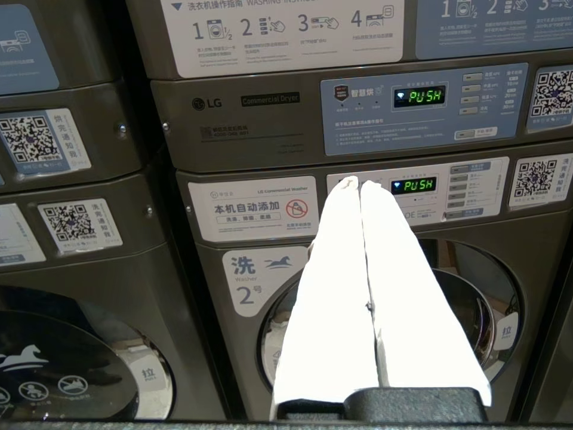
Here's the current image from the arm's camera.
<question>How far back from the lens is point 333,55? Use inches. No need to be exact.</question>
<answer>About 19 inches</answer>
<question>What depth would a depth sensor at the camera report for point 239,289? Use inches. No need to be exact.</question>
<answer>About 27 inches</answer>
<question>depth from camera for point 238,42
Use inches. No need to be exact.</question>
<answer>About 19 inches</answer>
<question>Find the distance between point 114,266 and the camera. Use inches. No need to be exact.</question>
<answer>About 26 inches</answer>
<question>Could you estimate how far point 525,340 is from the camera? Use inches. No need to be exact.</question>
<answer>About 31 inches</answer>
